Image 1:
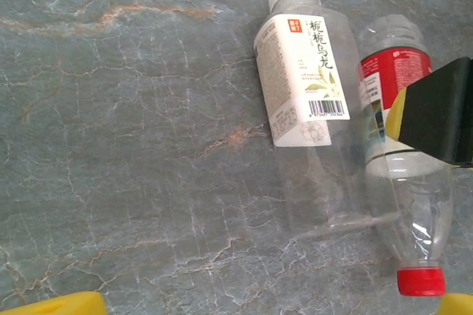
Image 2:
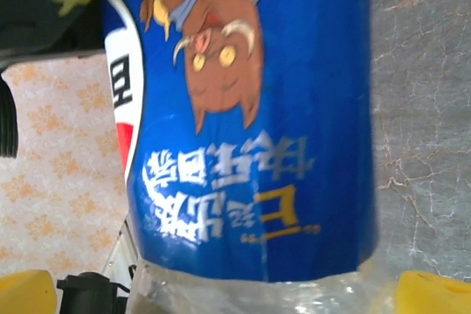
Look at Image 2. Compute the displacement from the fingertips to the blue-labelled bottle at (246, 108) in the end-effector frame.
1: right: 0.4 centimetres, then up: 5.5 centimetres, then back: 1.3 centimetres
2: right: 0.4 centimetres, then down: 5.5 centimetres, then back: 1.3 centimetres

1

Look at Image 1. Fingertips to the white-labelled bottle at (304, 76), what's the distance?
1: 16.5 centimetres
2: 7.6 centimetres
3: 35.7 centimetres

1

